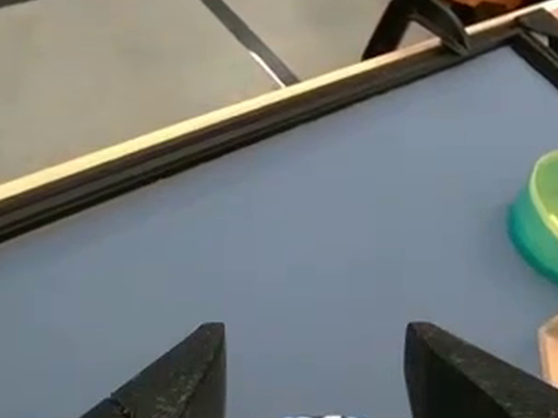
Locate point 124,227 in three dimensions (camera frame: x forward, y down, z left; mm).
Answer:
(431, 14, 113)

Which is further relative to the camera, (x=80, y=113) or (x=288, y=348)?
(x=80, y=113)

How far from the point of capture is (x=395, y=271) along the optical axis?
46.9cm

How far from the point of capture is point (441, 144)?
579 millimetres

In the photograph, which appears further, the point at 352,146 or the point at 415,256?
the point at 352,146

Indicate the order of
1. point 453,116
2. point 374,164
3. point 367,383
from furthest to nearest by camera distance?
point 453,116, point 374,164, point 367,383

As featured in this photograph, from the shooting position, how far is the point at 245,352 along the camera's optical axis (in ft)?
1.295

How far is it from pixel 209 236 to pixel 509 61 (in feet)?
1.468

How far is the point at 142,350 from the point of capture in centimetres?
37.7

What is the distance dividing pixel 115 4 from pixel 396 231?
1.783m

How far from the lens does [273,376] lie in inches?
15.33

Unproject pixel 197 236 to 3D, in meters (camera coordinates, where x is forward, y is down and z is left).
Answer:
(0.443, 0.021, 0.061)

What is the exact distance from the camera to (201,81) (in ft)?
6.115

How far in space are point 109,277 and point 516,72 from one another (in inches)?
20.44

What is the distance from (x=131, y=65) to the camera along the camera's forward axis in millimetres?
1833

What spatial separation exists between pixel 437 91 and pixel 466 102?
3.3cm

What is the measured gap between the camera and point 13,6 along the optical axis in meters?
1.869

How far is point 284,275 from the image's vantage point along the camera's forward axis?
1.448 feet

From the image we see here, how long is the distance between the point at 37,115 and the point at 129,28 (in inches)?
19.47

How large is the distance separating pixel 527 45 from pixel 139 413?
74.3 cm

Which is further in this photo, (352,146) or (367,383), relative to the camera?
(352,146)

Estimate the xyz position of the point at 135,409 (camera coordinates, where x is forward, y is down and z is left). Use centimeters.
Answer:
(7.0, 2.4, 1.7)

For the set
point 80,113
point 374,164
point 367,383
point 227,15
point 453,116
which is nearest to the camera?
point 367,383
